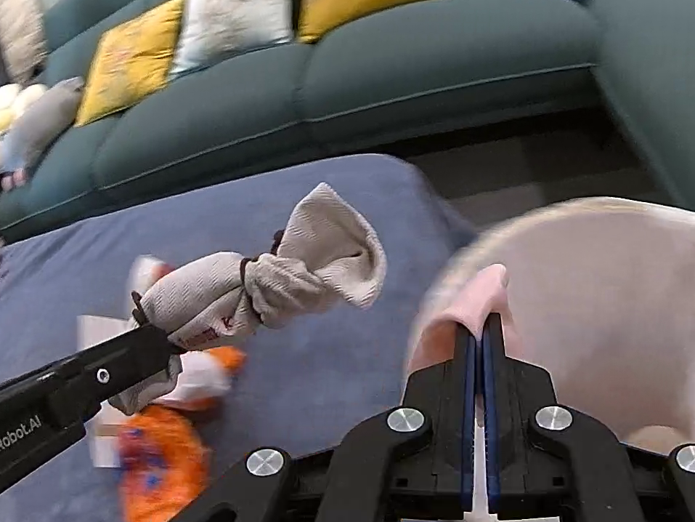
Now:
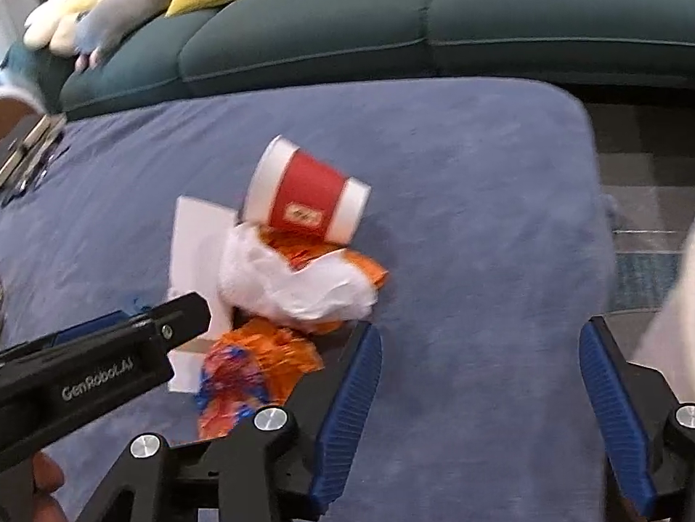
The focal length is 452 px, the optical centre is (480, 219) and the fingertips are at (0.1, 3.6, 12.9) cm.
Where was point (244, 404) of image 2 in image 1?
[149, 472]
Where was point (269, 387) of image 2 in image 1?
[165, 456]
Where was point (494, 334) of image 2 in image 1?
[326, 395]
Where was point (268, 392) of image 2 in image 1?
[164, 461]
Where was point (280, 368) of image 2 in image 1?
[170, 441]
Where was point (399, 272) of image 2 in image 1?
[251, 352]
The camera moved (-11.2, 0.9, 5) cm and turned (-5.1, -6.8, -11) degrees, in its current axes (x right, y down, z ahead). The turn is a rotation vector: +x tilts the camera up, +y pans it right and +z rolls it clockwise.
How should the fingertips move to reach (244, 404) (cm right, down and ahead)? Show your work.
Match in image 1: (149, 472)
Lens distortion: too large to triangulate
Estimated depth ≈ 23.9 cm
Right of the camera ≈ -14.9 cm
Down from the camera ≈ 11.6 cm
Offset = (right, down, depth) − fingertips = (-14.9, 11.6, 23.9) − (0.1, 3.6, 12.9) = (-15.0, 8.0, 11.0) cm
Between the fingers? no
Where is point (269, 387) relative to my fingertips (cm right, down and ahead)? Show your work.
Match in image 1: (165, 456)
Lens distortion: too large to triangulate
Estimated depth ≈ 24.3 cm
Right of the camera ≈ -13.0 cm
Down from the camera ≈ 10.3 cm
Offset = (right, down, depth) − fingertips = (-13.0, 10.3, 24.3) − (0.1, 3.6, 12.9) = (-13.1, 6.7, 11.4) cm
Between the fingers? no
